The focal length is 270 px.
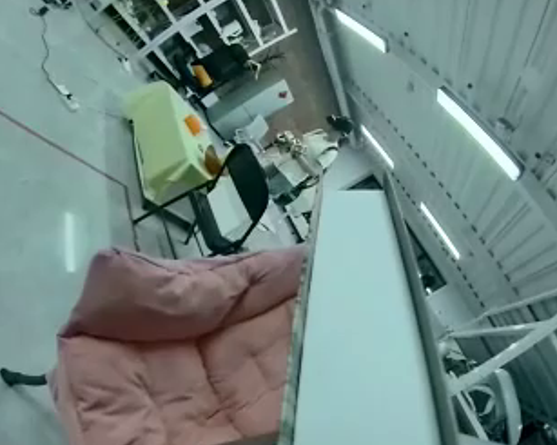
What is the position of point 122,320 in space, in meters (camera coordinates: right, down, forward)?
(-0.300, 0.165, 0.488)

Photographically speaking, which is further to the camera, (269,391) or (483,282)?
(483,282)

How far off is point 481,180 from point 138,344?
3.98 metres

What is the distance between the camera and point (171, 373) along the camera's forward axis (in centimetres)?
59.8

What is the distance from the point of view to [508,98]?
2.01 metres

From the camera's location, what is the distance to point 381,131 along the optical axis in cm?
511.2

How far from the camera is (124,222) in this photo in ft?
5.13

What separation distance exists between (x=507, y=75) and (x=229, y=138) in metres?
4.64

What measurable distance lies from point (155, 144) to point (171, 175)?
0.36 metres

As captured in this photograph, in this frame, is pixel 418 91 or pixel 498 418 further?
pixel 418 91

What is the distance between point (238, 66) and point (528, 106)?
3.58 meters

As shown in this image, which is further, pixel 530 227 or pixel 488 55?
pixel 530 227

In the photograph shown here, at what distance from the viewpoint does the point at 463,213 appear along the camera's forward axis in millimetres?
3978

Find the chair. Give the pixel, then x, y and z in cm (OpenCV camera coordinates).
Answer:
[171, 360], at (-27.3, 31.4, 61.6)

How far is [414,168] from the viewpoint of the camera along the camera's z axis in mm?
4676

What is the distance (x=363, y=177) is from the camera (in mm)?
5307

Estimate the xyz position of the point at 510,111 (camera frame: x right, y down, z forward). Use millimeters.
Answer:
(2090, -1221, 2048)

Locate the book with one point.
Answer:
(361, 378)

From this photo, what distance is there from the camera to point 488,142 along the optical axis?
6.858 feet
